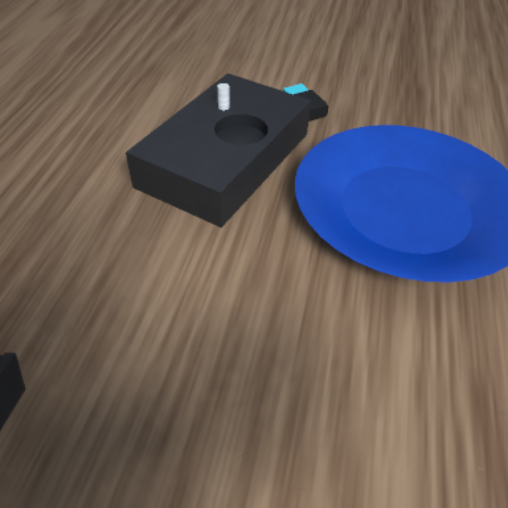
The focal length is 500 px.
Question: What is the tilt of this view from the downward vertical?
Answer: 42 deg

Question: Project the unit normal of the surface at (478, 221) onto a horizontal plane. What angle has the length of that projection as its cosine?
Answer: 64 deg

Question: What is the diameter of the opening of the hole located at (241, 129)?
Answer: 3.9 cm

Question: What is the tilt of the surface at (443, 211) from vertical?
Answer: 90 deg

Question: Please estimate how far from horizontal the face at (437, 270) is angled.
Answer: 22 deg

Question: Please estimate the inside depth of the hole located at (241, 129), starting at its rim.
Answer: 1.0 cm

